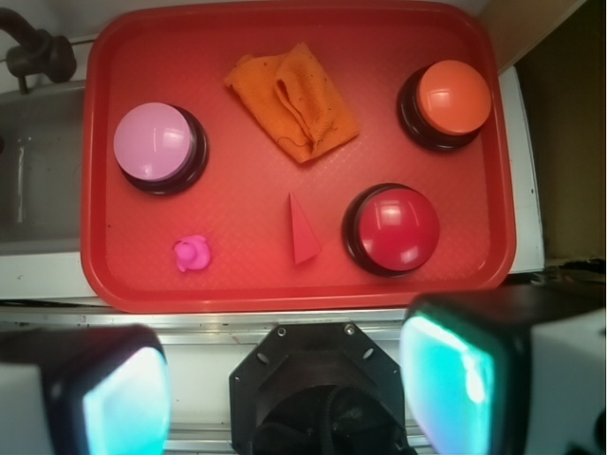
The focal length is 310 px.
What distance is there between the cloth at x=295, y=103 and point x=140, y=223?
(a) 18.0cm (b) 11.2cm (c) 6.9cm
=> (a) 18.0cm
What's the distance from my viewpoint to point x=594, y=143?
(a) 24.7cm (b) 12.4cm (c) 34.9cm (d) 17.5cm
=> (a) 24.7cm
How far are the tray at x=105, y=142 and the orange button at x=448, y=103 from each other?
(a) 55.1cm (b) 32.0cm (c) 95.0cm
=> (b) 32.0cm
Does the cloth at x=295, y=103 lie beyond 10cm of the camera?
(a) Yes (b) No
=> (a) Yes
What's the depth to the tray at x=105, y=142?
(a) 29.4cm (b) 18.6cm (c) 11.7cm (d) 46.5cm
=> (a) 29.4cm
